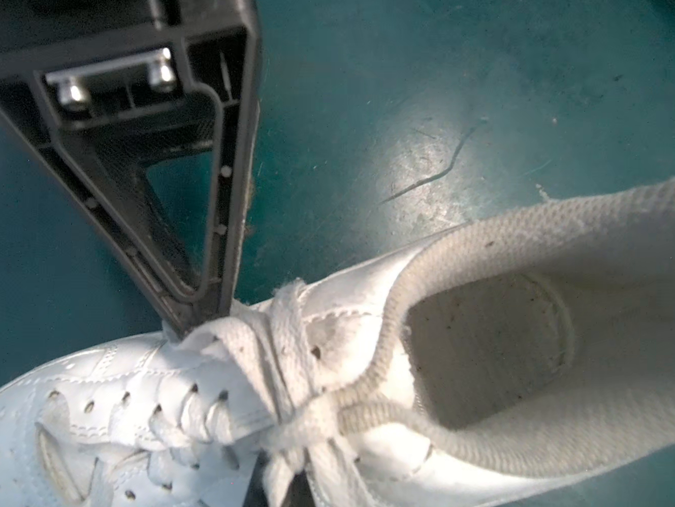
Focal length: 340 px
nearer to lens (the point at (394, 28) / the point at (293, 406)):
the point at (293, 406)
farther target (the point at (427, 45), the point at (164, 99)):
the point at (427, 45)
farther object (the point at (113, 349) | the point at (374, 222)):
the point at (374, 222)
the point at (608, 76) depth:
0.235 m
the point at (427, 45)–the point at (293, 406) distance:
0.221 m
the point at (608, 76) distance from the point at (113, 349):
0.299 m
